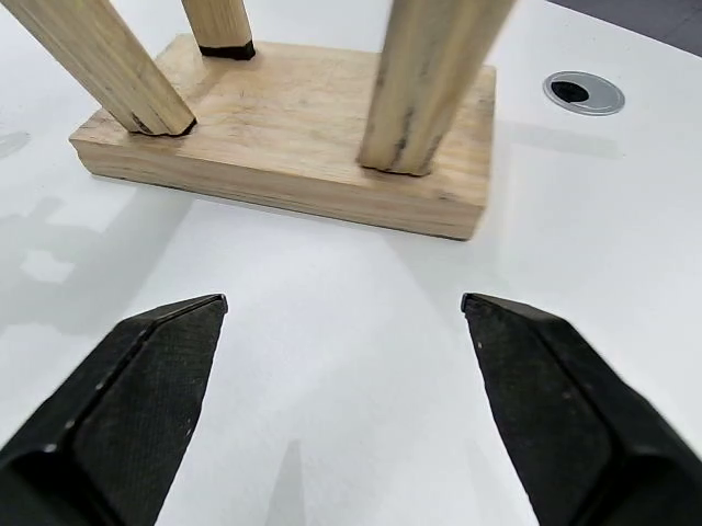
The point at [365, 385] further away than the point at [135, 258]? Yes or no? No.
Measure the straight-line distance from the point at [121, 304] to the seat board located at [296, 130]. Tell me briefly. Just about 5.3 inches.
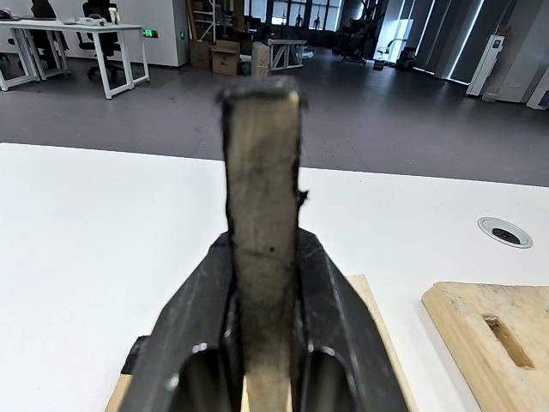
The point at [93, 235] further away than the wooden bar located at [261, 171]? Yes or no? Yes.
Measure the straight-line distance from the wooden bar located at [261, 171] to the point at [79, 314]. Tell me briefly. Just about 8.2 inches.
